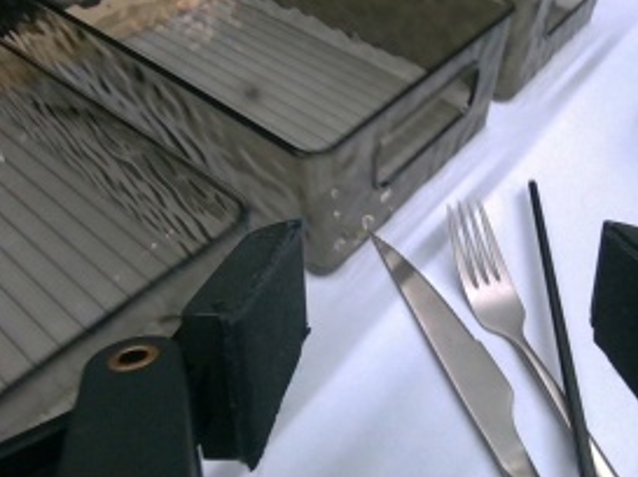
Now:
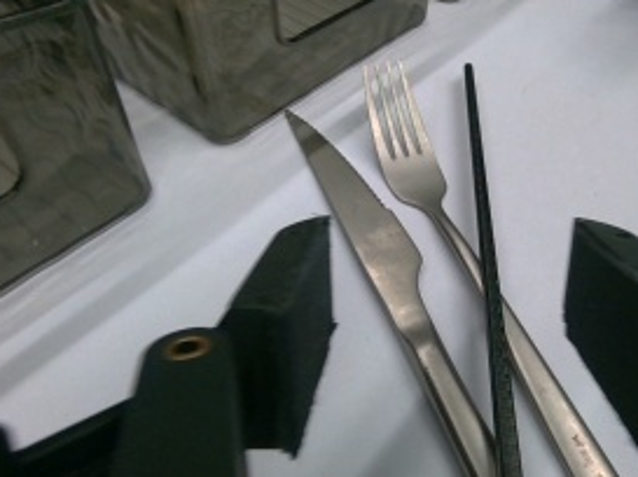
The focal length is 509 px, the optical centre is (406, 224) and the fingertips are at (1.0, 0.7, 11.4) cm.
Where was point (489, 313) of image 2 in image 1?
[578, 446]
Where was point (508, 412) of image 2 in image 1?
out of view
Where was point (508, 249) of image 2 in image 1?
[585, 375]
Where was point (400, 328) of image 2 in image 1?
[505, 468]
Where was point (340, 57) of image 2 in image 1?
[417, 179]
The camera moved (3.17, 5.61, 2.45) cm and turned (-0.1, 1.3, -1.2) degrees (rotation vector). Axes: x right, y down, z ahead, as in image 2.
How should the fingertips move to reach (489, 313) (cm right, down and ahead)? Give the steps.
Match in image 1: (578, 446)
Lens distortion: small
With the camera's turn undone = (578, 446) rotated by (0.1, -1.3, 1.2) degrees = (560, 447)
Parallax in y = 447 - 313 = 134 px
Pixels from centre = 447 - 224 = 223 px
Depth = (focal length * move down - pixels from centre * move ahead) / parallax = (509 * 5.61 - 223 * 2.45) / 134 = (2855.49 - 546.35) / 134 = 2309.14 / 134 = 17.2 cm
Right of the camera = (x - centre x) * depth / focal length = (489 - 406) * 17.2 / 509 = 2.8 cm
Down from the camera = (y - centre y) * depth / focal length = (313 - 224) * 17.2 / 509 = 3.0 cm
From the fingertips = (right, down, depth) - fingertips = (2.8, 3.0, 17.2) - (1.0, 0.7, 11.4) = (1.8, 2.3, 5.8) cm
Is that point where the fingertips would close? no
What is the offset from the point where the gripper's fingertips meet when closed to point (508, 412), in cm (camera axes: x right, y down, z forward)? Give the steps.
Match in image 1: out of view, so can't triangulate
Estimated depth ~ 14.5 cm
Right of the camera = (x - centre x) * depth / focal length = (508 - 406) * 14.5 / 509 = 2.9 cm
Down from the camera = (y - centre y) * depth / focal length = (412 - 224) * 14.5 / 509 = 5.4 cm
From the fingertips = (right, down, depth) - fingertips = (2.9, 5.4, 14.5) - (1.0, 0.7, 11.4) = (1.9, 4.7, 3.1) cm
Is that point where the fingertips would close? no
